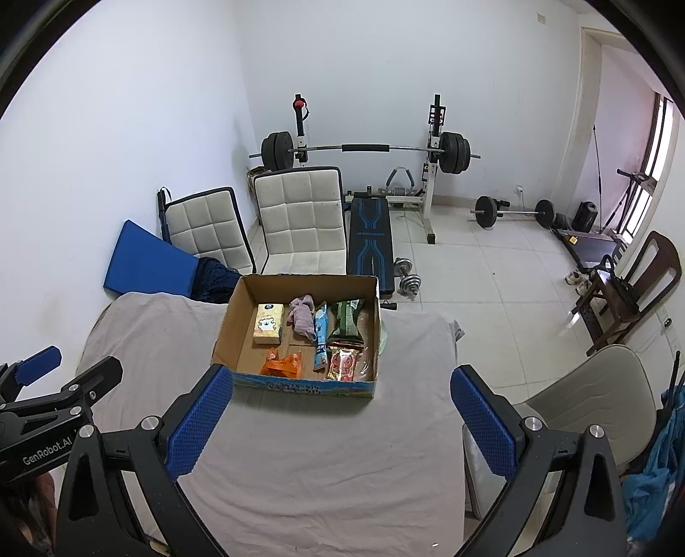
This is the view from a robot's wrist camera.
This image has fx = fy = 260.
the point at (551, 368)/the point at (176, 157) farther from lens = the point at (551, 368)
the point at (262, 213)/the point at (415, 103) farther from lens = the point at (415, 103)
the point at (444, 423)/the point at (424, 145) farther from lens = the point at (424, 145)
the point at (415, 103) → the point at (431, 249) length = 116.6 centimeters
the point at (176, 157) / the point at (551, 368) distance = 239.1 centimeters
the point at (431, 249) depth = 186.5 centimeters
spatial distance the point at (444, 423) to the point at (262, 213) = 107.6 centimeters
